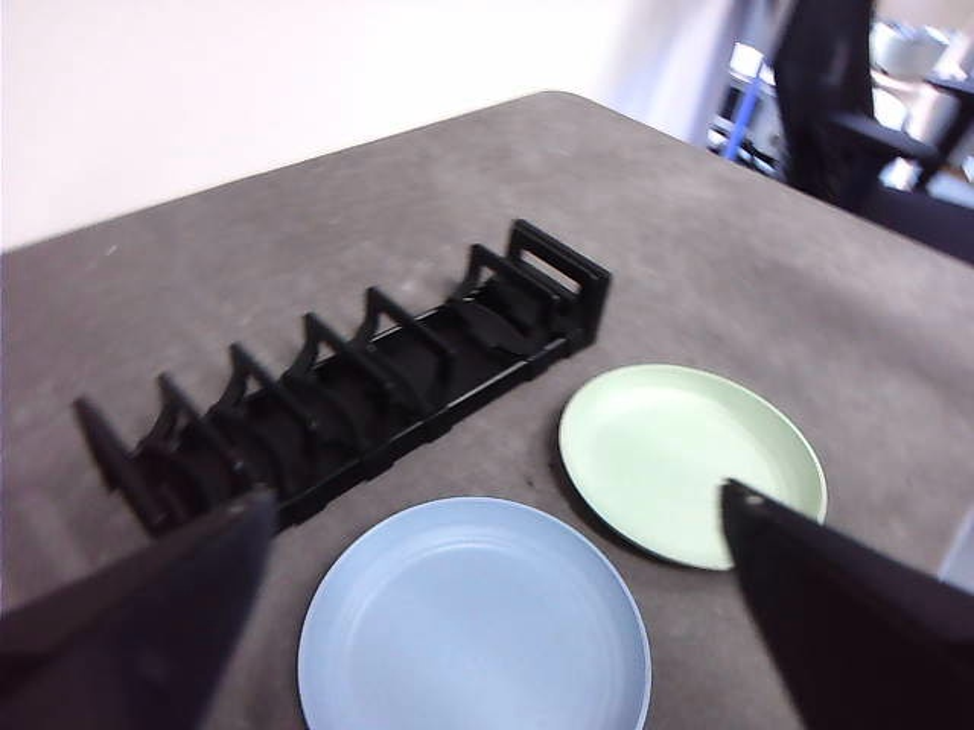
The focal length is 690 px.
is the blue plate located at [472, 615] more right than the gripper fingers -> no
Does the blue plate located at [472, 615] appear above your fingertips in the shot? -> No.
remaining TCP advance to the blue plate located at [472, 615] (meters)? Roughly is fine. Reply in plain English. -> The gripper's remaining advance to be level with the blue plate located at [472, 615] is 0.24 meters.
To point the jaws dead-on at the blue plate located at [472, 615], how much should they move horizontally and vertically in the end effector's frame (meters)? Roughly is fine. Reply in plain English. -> To line the gripper up with the blue plate located at [472, 615] in its own frame, it should move 0.02 meters left and 0.23 meters down.
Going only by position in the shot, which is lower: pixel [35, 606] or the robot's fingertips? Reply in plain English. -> Pixel [35, 606] is lower in the shot.
